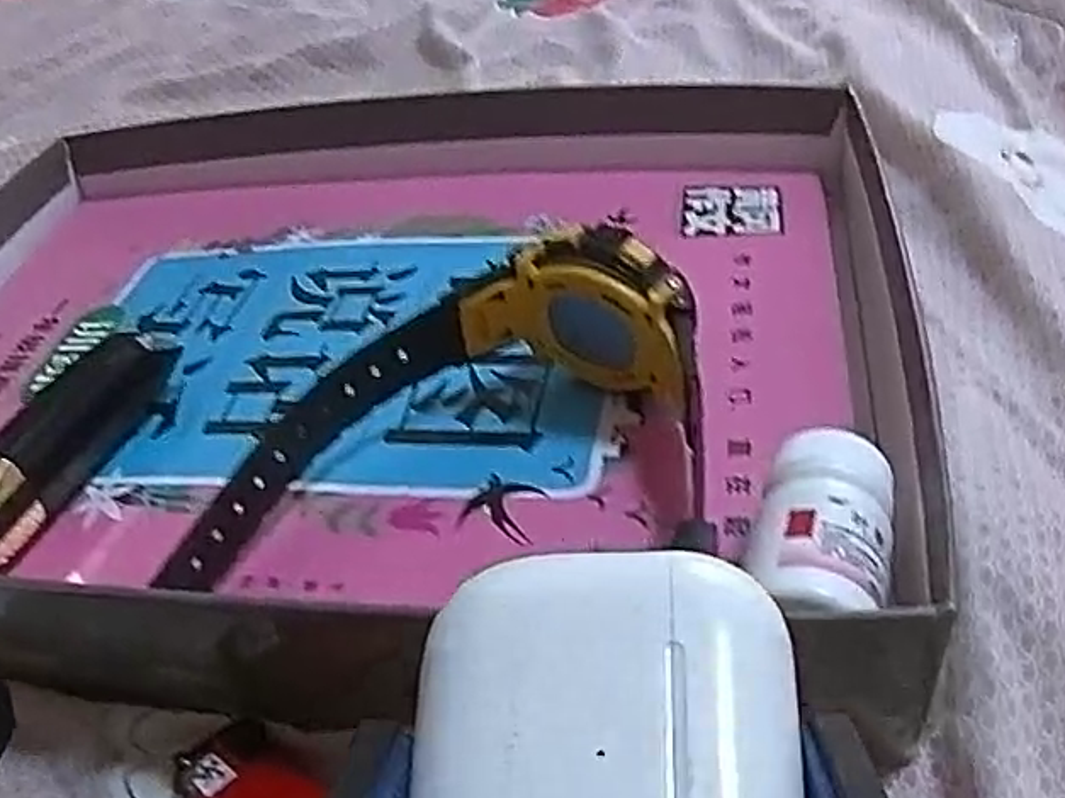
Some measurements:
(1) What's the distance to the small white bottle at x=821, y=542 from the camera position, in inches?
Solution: 6.9in
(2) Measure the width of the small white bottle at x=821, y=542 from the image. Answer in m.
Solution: 0.025m
